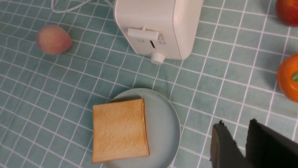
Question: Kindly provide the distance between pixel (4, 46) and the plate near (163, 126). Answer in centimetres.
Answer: 58.5 centimetres

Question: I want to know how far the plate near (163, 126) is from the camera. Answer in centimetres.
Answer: 45.2 centimetres

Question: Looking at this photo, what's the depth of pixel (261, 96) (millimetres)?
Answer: 426 millimetres

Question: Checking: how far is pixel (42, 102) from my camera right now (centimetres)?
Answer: 56.6 centimetres

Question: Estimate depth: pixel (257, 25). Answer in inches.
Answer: 18.5 inches

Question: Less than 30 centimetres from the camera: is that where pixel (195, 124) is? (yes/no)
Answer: no

